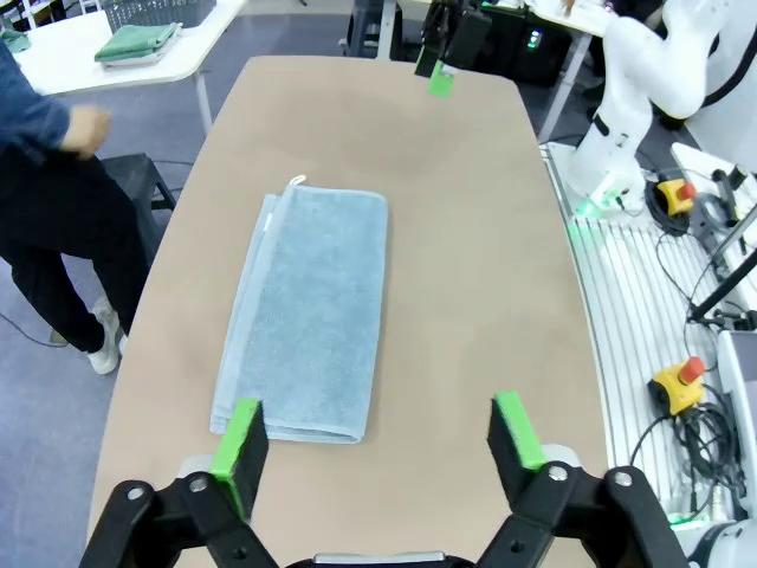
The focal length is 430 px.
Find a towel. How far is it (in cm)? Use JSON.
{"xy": [301, 348], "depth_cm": 48.7}
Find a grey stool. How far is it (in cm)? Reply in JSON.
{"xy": [135, 172], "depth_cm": 126.2}
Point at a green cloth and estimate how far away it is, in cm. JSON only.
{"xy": [133, 42], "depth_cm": 79.1}
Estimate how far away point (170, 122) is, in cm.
204.2
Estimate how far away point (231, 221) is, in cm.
58.2
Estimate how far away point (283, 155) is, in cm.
66.1
